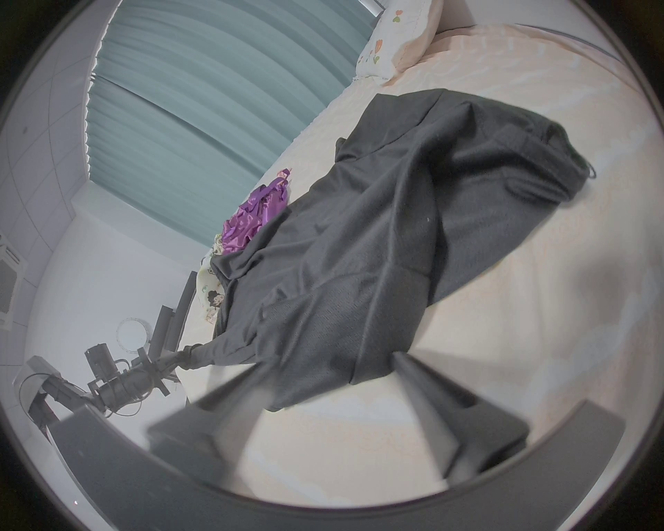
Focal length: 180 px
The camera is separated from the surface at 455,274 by 0.084 m.
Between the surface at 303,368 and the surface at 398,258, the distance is 0.109 m.
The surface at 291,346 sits 0.144 m from the camera.
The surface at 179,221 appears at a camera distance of 2.072 m.
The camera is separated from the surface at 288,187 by 0.424 m.
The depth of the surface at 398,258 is 0.083 m.
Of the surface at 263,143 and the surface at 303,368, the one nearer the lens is the surface at 303,368.
